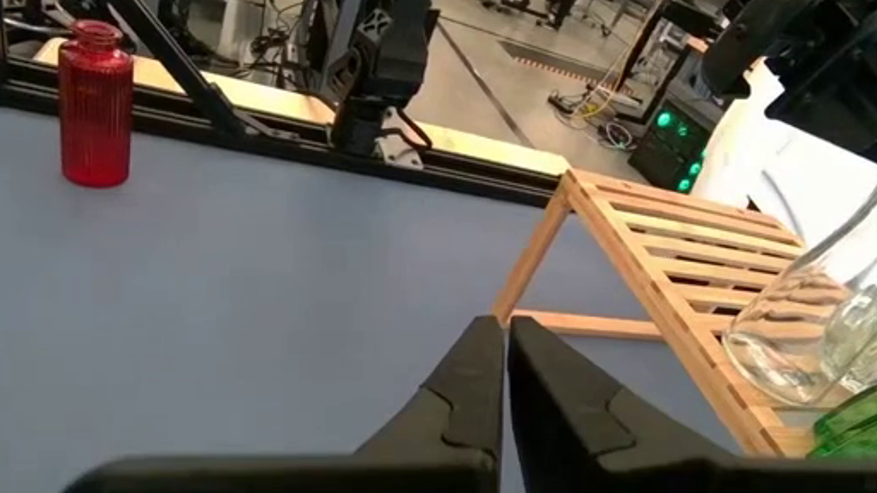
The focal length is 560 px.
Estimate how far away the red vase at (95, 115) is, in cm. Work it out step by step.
Actual span ≈ 13.3 cm
Edges: (95, 21), (95, 185)
Span in pixels = 185 - 21 = 164 px
Depth = focal length · actual span / span in pixels = 560 · 13.3 / 164 = 45.4 cm
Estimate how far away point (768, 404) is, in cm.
29.1
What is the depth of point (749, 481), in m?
0.036
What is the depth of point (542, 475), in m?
0.082
